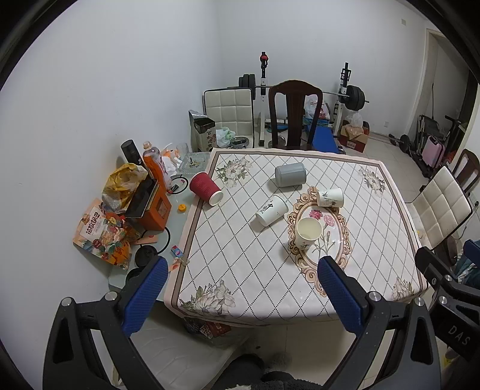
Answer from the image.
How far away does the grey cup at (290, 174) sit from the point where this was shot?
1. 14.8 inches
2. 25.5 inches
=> 2
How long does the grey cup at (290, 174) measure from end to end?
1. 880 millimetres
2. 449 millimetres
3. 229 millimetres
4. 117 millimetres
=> 4
